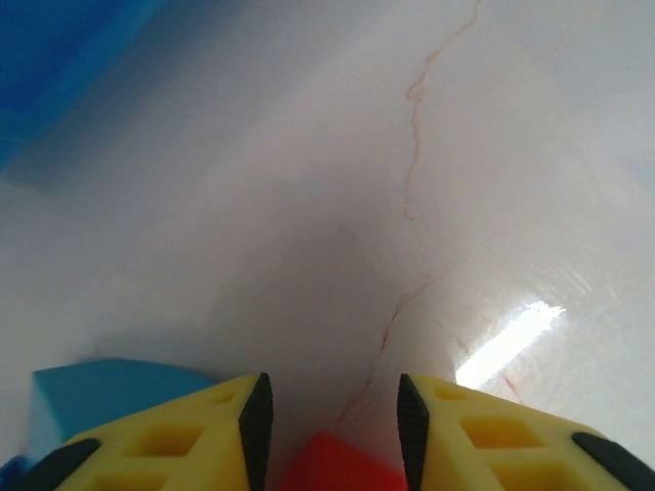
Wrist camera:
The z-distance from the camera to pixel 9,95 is 0.064 meters.
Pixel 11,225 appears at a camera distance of 0.097 meters.
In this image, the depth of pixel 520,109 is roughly 0.095 meters.
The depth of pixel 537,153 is 0.096 meters.
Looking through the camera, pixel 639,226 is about 0.098 meters away.
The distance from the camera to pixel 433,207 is 0.097 meters.
